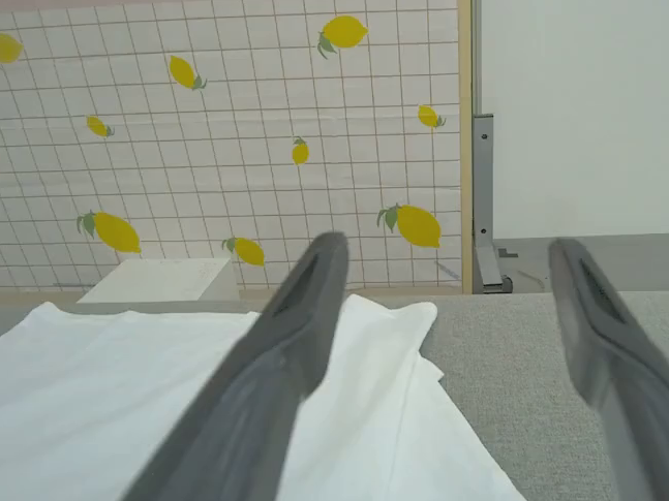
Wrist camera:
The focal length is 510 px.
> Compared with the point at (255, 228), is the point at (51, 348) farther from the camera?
no
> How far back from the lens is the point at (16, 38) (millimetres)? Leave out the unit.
928
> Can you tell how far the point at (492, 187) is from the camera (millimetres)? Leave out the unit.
1042
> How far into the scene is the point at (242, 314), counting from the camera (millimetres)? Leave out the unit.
475
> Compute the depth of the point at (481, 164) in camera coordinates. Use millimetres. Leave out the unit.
989
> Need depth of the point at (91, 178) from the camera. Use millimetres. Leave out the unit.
1037
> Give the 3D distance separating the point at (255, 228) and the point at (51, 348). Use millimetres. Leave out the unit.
585
